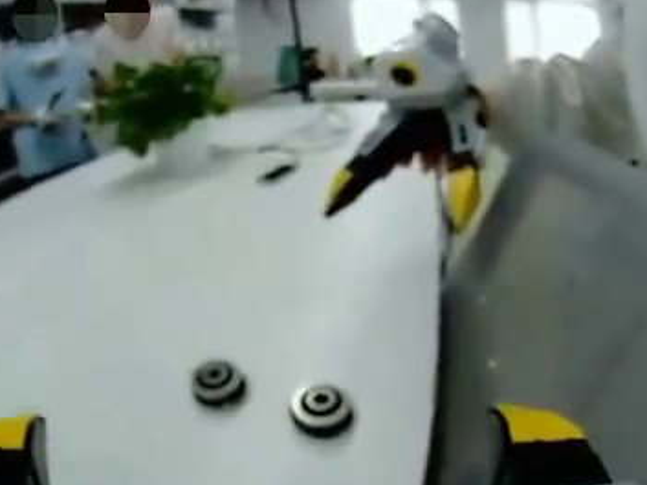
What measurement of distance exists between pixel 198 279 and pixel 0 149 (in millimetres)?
2385

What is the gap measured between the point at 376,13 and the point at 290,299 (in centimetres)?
487.6

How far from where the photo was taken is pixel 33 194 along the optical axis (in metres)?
0.921

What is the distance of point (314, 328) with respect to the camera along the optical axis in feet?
1.183

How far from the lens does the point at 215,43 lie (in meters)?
3.949

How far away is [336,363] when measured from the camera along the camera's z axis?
31.8 centimetres

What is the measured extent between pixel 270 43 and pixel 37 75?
3.666 meters

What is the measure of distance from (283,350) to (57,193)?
3.024ft

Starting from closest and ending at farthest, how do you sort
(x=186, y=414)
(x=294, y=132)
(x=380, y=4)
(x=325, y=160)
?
(x=186, y=414)
(x=325, y=160)
(x=294, y=132)
(x=380, y=4)

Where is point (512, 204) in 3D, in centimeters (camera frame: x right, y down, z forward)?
(17.5, -3.4, 32.8)

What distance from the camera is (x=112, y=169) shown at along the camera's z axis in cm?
106.0

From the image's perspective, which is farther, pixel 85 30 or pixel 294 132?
pixel 85 30

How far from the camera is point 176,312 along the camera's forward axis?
389 millimetres

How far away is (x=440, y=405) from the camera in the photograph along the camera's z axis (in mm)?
295

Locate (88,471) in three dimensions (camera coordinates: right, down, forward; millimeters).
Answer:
(-160, 168, 206)

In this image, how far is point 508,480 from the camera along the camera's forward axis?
0.245ft

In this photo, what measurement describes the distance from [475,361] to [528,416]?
0.214m

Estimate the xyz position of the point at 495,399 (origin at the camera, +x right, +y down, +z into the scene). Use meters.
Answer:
(0.124, 0.108, 0.238)

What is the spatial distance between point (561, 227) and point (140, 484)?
1.119 feet

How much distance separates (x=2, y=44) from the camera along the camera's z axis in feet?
4.738

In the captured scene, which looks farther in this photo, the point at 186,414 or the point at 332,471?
the point at 186,414

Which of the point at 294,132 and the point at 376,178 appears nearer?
the point at 376,178

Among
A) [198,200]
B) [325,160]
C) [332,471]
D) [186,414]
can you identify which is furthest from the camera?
[325,160]
